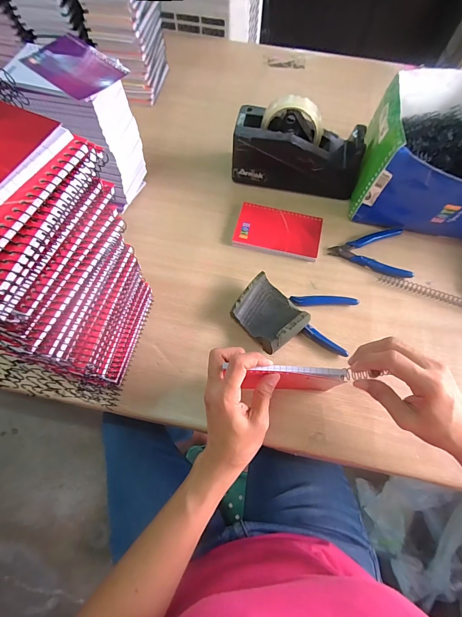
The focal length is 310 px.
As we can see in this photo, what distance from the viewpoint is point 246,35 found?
0.765 meters

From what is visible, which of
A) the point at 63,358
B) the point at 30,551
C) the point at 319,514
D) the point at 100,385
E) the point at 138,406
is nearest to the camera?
the point at 63,358

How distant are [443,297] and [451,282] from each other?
1.49 inches

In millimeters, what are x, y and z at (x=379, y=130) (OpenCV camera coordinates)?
(216, -259, 455)

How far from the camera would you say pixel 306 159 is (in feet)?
1.573

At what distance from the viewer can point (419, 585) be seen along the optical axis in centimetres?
95.6

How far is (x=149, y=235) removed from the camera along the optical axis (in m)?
0.498

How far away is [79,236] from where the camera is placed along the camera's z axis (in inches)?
9.47

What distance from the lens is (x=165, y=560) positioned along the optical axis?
0.294 metres

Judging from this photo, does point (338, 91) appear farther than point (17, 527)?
No

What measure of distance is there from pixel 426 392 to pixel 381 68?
0.755m

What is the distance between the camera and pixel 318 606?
0.199 meters

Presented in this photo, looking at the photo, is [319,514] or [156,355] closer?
[156,355]

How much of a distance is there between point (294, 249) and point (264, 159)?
0.521 ft

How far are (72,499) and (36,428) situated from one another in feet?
1.108

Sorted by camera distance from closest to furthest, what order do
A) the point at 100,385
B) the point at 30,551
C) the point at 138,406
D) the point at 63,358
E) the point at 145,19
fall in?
the point at 63,358 < the point at 100,385 < the point at 138,406 < the point at 145,19 < the point at 30,551

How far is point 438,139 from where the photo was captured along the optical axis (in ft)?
1.580

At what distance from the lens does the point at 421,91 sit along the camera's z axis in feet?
1.608

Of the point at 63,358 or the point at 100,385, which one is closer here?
the point at 63,358

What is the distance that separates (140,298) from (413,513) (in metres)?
1.178

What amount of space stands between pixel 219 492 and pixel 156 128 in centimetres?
61.5

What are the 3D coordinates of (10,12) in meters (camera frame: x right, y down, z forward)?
(-0.376, -0.505, 0.535)

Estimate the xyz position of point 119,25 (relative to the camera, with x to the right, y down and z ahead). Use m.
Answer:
(-0.188, -0.477, 0.529)
